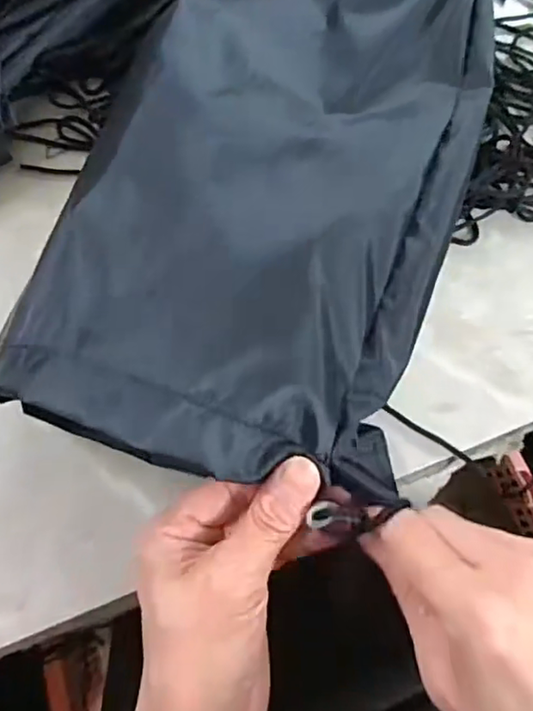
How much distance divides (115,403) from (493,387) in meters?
0.242

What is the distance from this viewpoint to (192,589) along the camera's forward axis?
24.6 centimetres

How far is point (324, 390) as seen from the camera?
25.8 centimetres

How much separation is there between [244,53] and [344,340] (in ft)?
0.675

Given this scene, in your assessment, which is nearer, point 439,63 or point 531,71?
point 439,63

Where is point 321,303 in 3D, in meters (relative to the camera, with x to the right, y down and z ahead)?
(0.026, -0.026, 0.266)

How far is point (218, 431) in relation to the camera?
0.797 ft

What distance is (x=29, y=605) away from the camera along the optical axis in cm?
34.6

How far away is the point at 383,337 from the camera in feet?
0.916

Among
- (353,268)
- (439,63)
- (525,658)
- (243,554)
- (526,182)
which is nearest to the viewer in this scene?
(525,658)

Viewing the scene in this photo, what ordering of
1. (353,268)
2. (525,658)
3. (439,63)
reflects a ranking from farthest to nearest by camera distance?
(439,63), (353,268), (525,658)

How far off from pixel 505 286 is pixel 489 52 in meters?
0.153

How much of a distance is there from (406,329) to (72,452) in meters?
0.215

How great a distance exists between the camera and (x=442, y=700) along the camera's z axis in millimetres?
235

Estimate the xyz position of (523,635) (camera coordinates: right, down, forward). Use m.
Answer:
(0.086, 0.092, 0.214)

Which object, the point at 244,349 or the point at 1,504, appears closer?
the point at 244,349

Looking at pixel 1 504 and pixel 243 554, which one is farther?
pixel 1 504

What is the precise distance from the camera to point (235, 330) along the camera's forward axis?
0.837ft

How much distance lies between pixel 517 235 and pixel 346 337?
0.671 ft

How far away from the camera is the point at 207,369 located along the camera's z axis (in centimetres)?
24.7

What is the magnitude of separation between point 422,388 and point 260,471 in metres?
0.160

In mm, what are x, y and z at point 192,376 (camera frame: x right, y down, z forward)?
(-31, 7, 244)

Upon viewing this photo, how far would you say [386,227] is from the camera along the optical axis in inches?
11.14
